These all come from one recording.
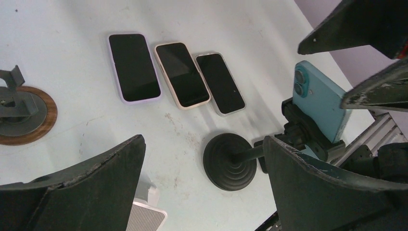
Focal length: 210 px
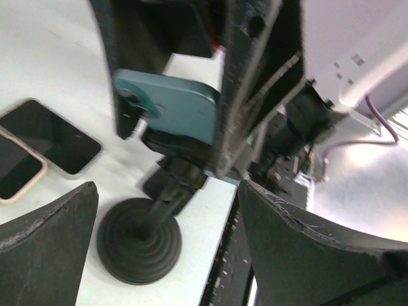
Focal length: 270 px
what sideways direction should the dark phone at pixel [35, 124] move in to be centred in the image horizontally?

right

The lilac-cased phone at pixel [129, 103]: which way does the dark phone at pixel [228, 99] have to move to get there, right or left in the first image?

left

